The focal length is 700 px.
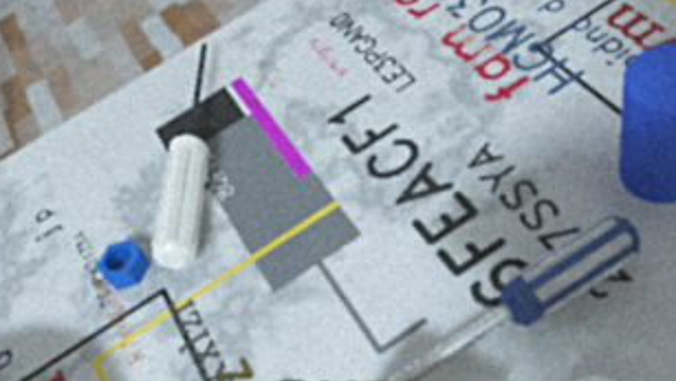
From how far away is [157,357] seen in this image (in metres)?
0.295

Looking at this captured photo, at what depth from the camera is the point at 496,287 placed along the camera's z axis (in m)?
0.265

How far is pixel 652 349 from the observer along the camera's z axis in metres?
0.232

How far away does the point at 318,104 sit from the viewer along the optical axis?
0.357 meters

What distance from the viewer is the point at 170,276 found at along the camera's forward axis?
320 millimetres

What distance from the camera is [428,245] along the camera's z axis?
287mm

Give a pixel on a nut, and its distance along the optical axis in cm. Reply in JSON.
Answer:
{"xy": [117, 258], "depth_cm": 33.0}

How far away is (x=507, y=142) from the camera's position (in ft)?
1.006

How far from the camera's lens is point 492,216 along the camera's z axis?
28.6 cm

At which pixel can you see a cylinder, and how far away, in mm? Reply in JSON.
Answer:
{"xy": [670, 120], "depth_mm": 228}

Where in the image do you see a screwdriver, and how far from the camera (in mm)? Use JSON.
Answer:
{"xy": [542, 289], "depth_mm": 239}
